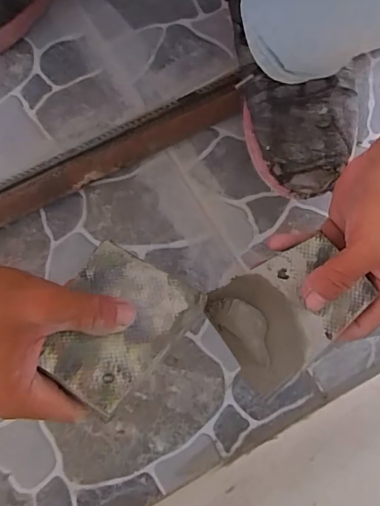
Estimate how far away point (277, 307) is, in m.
0.313
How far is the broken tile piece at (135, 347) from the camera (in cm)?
29.0
